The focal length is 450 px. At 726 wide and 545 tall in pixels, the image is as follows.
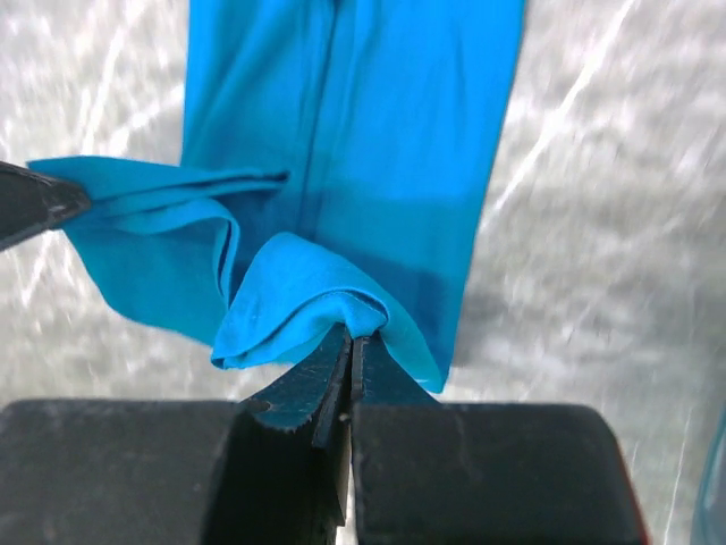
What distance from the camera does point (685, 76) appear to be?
0.227 m

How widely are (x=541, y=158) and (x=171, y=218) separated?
0.199m

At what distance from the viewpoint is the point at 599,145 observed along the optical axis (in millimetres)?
241

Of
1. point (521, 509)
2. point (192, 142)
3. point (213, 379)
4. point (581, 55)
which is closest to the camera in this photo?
point (521, 509)

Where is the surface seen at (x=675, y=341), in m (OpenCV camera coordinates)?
(0.165, 0.038, 0.239)

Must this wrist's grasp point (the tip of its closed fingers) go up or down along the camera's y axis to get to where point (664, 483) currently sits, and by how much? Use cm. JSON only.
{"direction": "down", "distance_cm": 10.1}

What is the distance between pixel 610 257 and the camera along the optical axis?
244 millimetres

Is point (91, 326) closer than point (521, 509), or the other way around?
point (521, 509)

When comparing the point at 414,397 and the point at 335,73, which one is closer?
the point at 414,397

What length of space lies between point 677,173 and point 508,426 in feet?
0.847

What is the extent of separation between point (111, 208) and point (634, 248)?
27.0 centimetres

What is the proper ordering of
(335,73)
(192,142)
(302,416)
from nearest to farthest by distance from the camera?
(302,416) → (335,73) → (192,142)

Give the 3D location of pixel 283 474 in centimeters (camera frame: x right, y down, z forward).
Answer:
(-1.0, 2.3, 5.0)

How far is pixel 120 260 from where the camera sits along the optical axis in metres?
0.235

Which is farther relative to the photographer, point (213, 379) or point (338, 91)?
point (213, 379)

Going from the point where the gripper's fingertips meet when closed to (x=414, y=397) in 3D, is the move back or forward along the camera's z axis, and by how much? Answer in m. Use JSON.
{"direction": "back", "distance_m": 0.069}

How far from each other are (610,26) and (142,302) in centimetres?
29.5

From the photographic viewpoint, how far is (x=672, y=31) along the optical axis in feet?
0.746

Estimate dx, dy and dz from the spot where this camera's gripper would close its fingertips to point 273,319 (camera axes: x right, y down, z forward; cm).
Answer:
(-2.9, -0.1, 0.7)

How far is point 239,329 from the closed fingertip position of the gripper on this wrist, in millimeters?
48

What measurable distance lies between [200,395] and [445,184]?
0.230m

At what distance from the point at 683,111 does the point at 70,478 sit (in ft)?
0.941

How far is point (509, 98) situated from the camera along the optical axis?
0.251 metres

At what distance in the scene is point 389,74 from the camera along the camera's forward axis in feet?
0.862

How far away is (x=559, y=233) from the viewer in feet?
0.821

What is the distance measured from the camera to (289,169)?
0.281m

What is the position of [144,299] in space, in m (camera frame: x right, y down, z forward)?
(-0.126, 0.016, 0.245)
